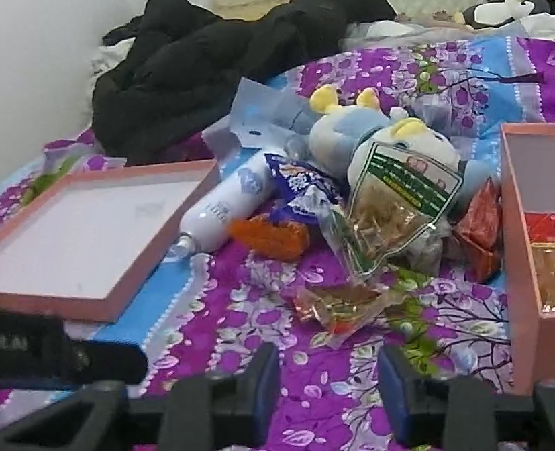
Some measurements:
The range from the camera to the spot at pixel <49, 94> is 176.8 centimeters.
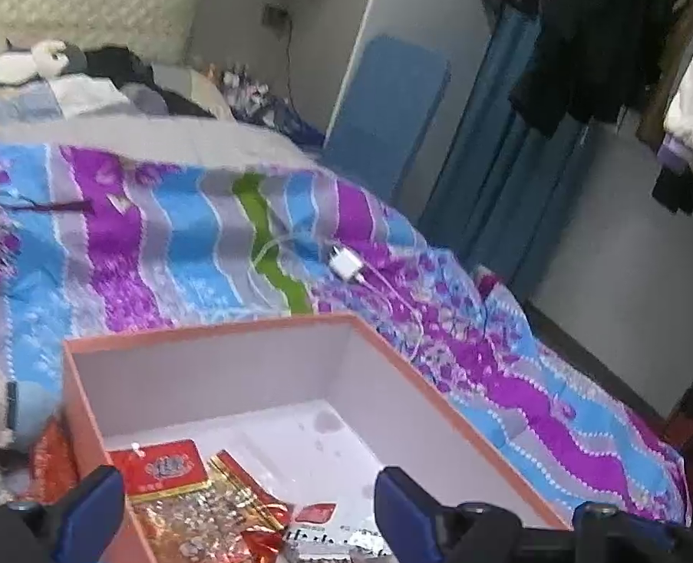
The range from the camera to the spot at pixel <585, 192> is 231.6 centimeters.
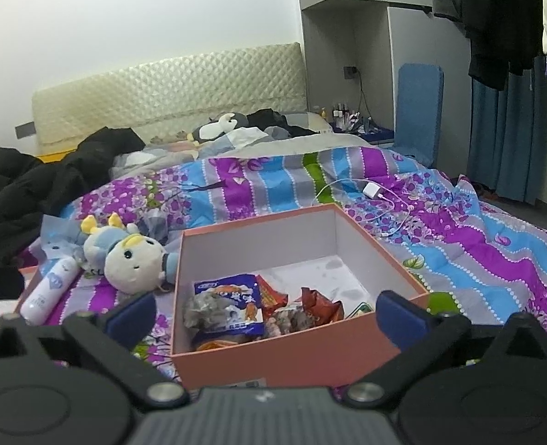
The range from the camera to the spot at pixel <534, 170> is 181.0 centimeters.
